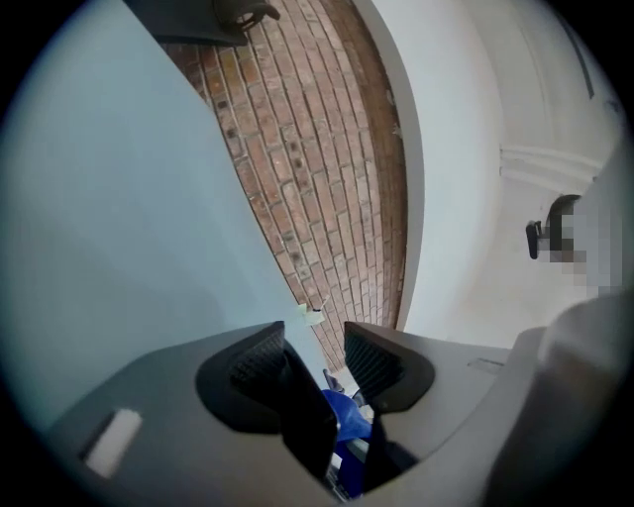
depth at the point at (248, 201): 47.8 centimetres
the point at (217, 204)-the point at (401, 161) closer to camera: the point at (217, 204)
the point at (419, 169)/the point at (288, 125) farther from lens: the point at (419, 169)
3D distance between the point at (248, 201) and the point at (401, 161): 69.2 centimetres
